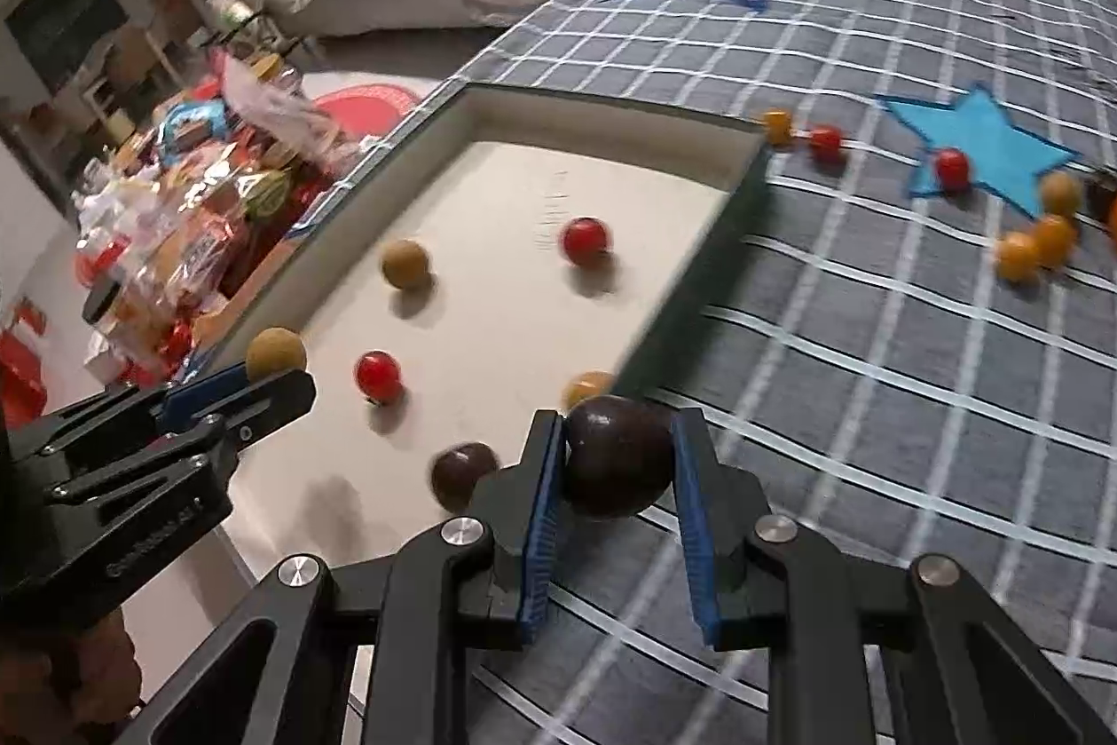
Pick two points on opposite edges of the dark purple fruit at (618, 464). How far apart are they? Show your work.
Actual span ≈ 2.7 cm
Endpoints: (618, 397), (618, 517)
Apparent span = 517 - 397 = 120 px
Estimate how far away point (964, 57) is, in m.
0.294
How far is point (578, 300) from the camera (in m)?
0.244
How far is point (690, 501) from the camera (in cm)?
8.7
